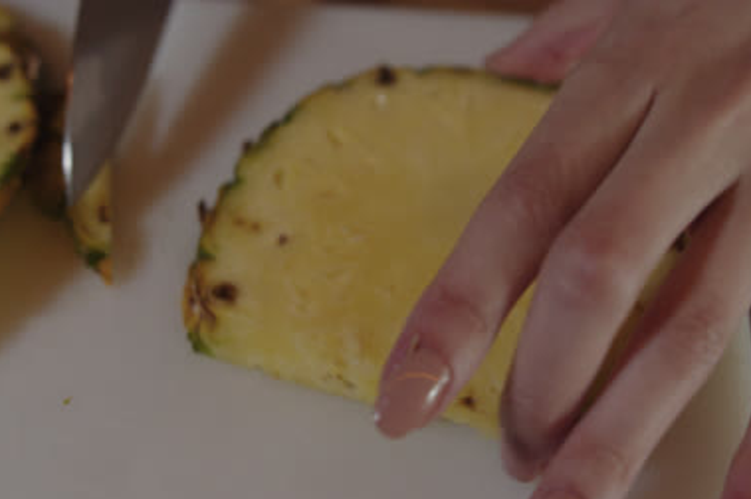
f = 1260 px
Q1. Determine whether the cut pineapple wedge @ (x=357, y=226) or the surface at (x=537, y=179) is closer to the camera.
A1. the surface at (x=537, y=179)

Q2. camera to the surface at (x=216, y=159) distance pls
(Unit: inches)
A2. 11.2 in

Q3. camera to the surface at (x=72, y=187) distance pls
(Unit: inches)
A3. 10.4 in

